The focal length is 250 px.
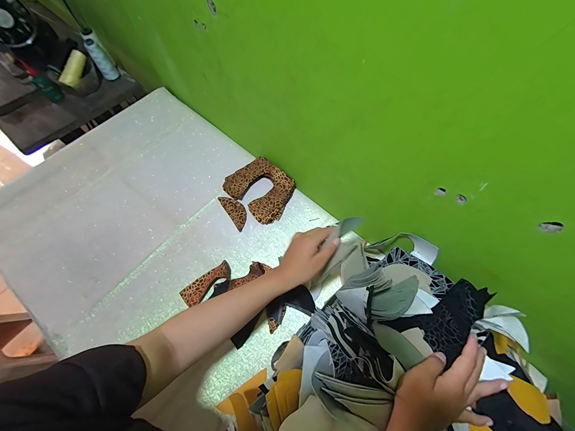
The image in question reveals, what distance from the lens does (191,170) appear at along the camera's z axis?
0.671m

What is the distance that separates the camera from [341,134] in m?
0.397

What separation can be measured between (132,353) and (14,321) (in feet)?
3.446

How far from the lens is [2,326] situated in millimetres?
867

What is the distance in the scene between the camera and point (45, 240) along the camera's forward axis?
0.576 meters

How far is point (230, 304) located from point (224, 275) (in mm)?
160

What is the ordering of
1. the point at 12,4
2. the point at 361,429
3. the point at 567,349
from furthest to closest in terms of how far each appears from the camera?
the point at 12,4, the point at 567,349, the point at 361,429

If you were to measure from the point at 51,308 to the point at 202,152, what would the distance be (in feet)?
1.582

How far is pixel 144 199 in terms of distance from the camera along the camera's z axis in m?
0.629

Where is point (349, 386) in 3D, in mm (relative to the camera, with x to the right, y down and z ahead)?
(80, 222, 318)

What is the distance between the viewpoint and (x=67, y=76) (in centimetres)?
69.9

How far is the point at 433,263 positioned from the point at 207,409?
0.491 meters

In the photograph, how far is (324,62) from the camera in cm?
33.6

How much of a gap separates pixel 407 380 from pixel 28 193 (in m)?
0.879

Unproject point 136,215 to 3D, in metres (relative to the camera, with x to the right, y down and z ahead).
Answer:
(-0.375, 0.000, 0.609)

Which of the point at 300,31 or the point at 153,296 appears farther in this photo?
the point at 153,296

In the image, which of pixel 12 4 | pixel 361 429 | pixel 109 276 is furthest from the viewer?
pixel 12 4

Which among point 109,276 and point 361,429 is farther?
point 109,276

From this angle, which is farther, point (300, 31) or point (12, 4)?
point (12, 4)

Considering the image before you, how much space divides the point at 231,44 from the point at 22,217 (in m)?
0.642

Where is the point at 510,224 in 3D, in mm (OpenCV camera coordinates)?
(275, 11, 302)

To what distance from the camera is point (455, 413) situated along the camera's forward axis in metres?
0.295

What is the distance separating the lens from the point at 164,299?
0.522 m
